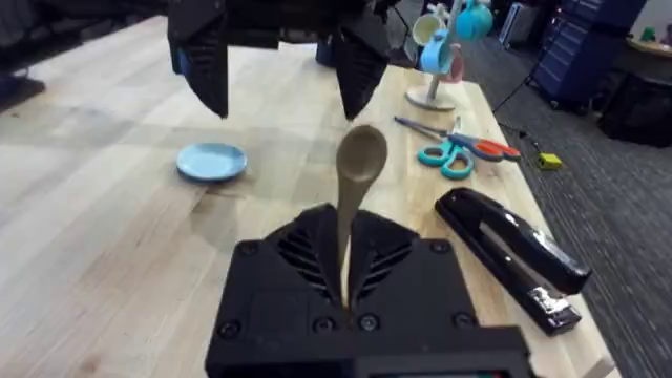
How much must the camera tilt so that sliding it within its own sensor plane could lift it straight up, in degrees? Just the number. 36
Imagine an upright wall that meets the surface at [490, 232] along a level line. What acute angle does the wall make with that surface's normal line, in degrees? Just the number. 76
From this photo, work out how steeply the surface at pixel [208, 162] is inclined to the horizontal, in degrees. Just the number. 2
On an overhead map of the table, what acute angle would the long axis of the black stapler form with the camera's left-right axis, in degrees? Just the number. 60
